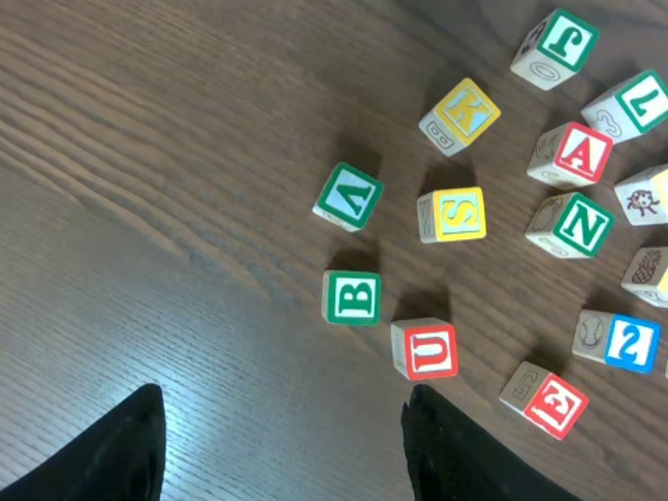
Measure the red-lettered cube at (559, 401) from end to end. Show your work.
True size ~ 3.0 cm
Edges: (541, 428), (570, 386)
Apparent size = sqrt((570 - 541)**2 + (428 - 386)**2) = 51 px
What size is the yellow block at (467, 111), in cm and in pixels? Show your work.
True size ~ 3.0 cm
Edges: (449, 93), (485, 129)
Apparent size = sqrt((485 - 449)**2 + (129 - 93)**2) = 51 px
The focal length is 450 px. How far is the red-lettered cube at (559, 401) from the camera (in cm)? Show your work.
Depth = focal length * true size / apparent size = 450 * 3.0 / 51 = 26.5 cm
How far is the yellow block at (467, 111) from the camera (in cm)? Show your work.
Depth = focal length * true size / apparent size = 450 * 3.0 / 51 = 26.5 cm
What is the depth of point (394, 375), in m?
0.29
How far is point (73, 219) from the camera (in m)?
0.29
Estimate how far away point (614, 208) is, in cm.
29.5
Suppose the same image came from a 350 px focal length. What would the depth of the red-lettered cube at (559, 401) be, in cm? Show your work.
Depth = focal length * true size / apparent size = 350 * 3.0 / 51 = 20.6 cm
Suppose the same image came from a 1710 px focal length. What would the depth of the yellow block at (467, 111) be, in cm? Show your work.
Depth = focal length * true size / apparent size = 1710 * 3.0 / 51 = 100.6 cm
